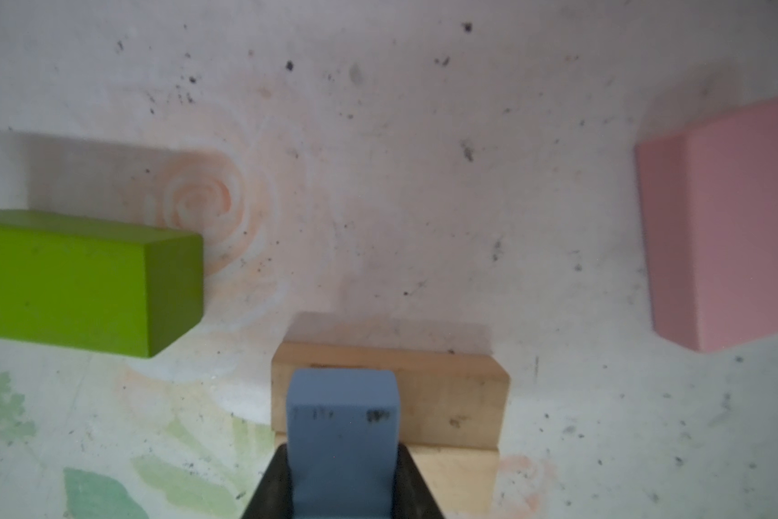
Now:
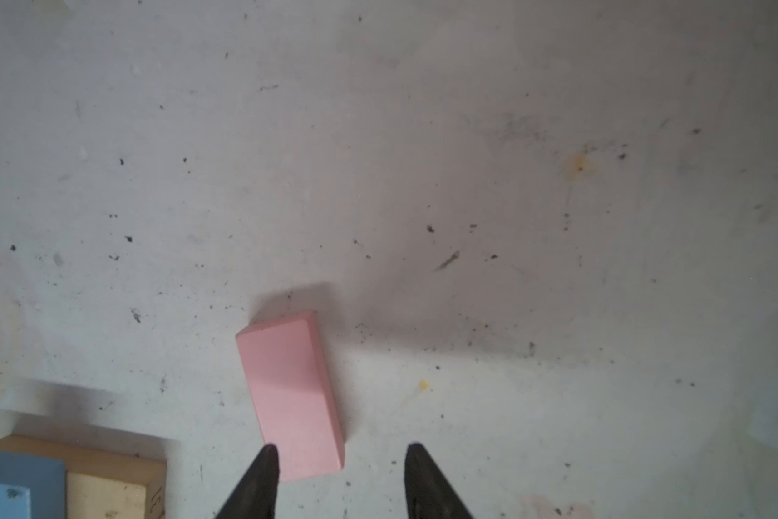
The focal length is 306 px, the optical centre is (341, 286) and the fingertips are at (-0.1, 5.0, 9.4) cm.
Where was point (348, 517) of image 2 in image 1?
[730, 403]
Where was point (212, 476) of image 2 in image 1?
[551, 368]
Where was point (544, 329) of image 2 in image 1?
out of view
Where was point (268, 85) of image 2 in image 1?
out of view
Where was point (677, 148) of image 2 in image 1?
out of view
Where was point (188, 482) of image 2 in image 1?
[517, 380]
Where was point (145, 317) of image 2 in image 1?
[481, 152]
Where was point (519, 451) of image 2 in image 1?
out of view
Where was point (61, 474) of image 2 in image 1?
[395, 379]
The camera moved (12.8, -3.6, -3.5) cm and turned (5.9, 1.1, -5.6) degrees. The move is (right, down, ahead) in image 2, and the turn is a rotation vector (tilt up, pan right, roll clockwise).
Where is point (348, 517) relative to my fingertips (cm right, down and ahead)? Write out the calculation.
Match in image 1: (730, 403)
Lens distortion: small
Without the rotation = (730, 403) rotated by (-5.9, -1.1, 5.6) degrees = (720, 476)
Disparity in x = 720 - 348 = 372 px
Pixels from centre = 720 - 341 = 379 px
Depth = (focal length * move right - pixels from centre * move ahead) / disparity = (306 * 12.8 - 379 * (-3.5)) / 372 = (3916.8 - (-1326.5)) / 372 = 5243.3 / 372 = 14.1 cm
Right of the camera ~ 0.3 cm
Down from the camera ~ 9.9 cm
Offset = (right, down, depth) - fingertips = (0.3, 9.9, 14.1) - (-0.1, 5.0, 9.4) = (0.4, 4.9, 4.7) cm
Between the fingers? no
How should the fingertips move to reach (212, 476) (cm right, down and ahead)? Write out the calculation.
Match in image 1: (551, 368)
Lens distortion: small
Without the rotation = (551, 368) rotated by (-5.9, -1.1, 5.6) degrees = (539, 422)
Disparity in x = 539 - 212 = 327 px
Pixels from centre = 539 - 341 = 198 px
Depth = (focal length * move right - pixels from centre * move ahead) / disparity = (306 * 12.8 - 198 * (-3.5)) / 327 = (3916.8 - (-693)) / 327 = 4609.8 / 327 = 14.1 cm
Right of the camera ~ -6.0 cm
Down from the camera ~ 8.1 cm
Offset = (right, down, depth) - fingertips = (-6.0, 8.1, 14.1) - (-0.1, 5.0, 9.4) = (-5.9, 3.1, 4.7) cm
Between the fingers? no
